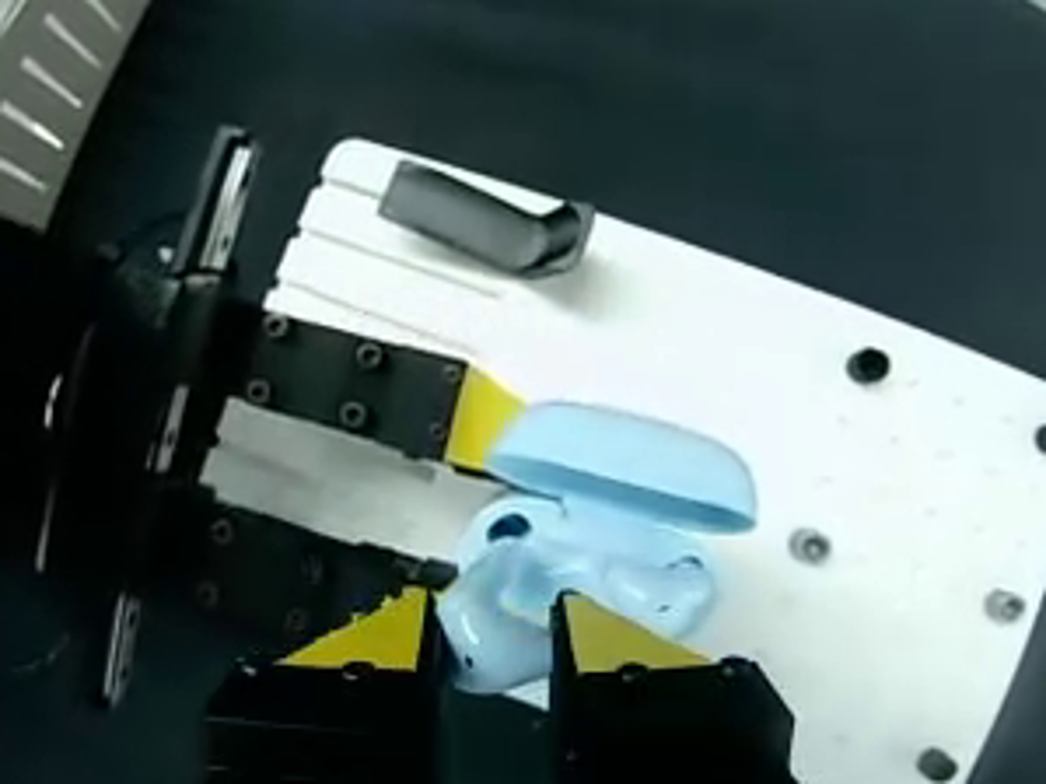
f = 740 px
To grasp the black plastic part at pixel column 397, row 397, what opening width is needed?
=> 0.7in
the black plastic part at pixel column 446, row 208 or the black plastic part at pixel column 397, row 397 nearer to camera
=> the black plastic part at pixel column 397, row 397
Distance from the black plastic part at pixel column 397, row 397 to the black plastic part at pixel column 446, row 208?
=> 3.9in
